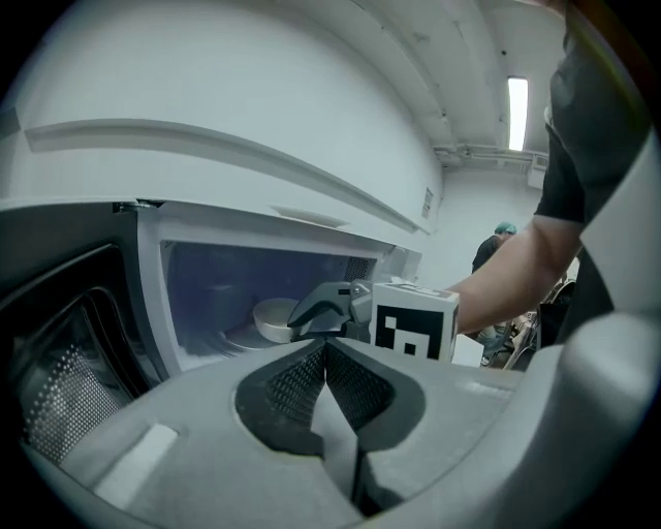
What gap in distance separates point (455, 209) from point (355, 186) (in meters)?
2.811

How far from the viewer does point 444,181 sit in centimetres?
289.9

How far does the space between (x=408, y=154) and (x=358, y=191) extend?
1.176 metres

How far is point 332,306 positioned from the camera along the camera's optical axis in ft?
0.575

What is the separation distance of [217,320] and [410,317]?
311mm

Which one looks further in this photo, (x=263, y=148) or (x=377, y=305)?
(x=263, y=148)

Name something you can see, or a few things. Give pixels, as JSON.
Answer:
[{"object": "small white bowl", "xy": [271, 320]}]

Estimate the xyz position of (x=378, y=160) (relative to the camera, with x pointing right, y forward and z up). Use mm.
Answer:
(581, 1565, 1171)

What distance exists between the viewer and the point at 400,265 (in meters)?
0.273

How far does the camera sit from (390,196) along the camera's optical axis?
187.7cm

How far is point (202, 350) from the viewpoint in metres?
0.174

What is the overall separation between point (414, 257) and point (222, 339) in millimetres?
374

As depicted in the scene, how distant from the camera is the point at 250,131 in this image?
2.669 ft

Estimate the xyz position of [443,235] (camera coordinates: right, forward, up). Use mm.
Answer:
(2550, 2967, 606)

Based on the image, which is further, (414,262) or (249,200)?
(249,200)

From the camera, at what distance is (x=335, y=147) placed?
121.4cm

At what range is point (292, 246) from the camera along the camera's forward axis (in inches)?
6.44

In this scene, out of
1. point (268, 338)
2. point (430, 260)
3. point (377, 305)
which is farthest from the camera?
point (430, 260)
